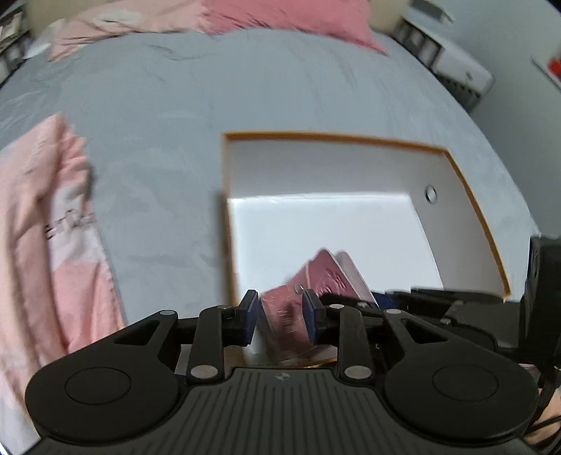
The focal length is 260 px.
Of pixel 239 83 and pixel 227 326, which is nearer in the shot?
pixel 227 326

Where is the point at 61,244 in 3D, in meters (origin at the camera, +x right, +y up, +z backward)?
(-0.232, -0.010, -0.203)

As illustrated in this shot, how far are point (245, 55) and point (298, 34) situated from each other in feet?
1.13

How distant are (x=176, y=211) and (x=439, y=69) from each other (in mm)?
1288

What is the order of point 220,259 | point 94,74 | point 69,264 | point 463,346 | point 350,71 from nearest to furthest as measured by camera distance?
point 463,346
point 69,264
point 220,259
point 94,74
point 350,71

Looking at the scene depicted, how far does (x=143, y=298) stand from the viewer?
0.860ft

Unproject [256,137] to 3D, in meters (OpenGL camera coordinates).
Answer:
(-0.026, 0.100, -0.254)

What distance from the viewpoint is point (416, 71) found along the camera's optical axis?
33.91 inches

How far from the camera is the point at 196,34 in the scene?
0.63 metres

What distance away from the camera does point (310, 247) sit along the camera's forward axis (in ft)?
1.09

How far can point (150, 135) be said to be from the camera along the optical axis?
0.38 m

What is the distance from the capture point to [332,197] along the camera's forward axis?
0.38m

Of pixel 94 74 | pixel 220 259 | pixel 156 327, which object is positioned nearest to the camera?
pixel 156 327

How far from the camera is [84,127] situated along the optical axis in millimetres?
362

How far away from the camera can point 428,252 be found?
0.36m

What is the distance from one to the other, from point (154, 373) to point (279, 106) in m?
0.51

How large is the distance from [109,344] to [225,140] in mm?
224

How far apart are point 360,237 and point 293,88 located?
0.39 metres

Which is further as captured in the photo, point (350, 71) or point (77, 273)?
point (350, 71)

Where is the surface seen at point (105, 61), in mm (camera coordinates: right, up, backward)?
(-498, 490, -489)

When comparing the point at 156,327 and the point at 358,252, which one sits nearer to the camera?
the point at 156,327

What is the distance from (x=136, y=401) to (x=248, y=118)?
1.537 ft

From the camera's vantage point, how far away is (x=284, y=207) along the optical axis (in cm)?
35.4
